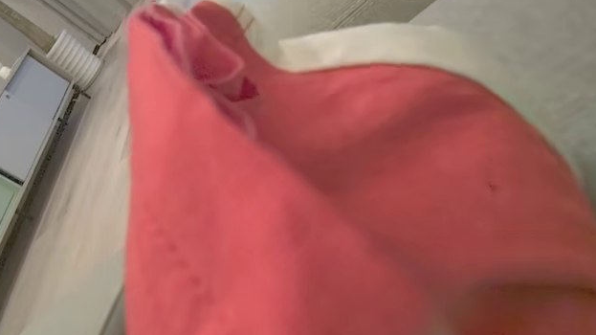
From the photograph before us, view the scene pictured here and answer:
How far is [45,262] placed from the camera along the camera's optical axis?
172.6cm

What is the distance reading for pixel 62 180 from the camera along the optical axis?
224.2 cm

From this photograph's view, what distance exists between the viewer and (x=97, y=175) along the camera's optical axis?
1.870 m

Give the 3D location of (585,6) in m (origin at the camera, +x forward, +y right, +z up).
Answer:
(0.198, 0.104, 0.059)

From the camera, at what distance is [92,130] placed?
2.338 m

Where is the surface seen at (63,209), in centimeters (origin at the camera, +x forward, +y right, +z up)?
(194.6, -103.8, -18.8)

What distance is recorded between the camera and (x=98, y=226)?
1.530 meters

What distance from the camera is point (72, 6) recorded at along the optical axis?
3.459m

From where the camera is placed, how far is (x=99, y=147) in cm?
205.5

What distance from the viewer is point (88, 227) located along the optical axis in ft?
5.254

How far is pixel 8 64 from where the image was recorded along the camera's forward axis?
9.300 feet

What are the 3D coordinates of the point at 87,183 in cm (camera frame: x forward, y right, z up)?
(189.1, -89.5, -6.8)
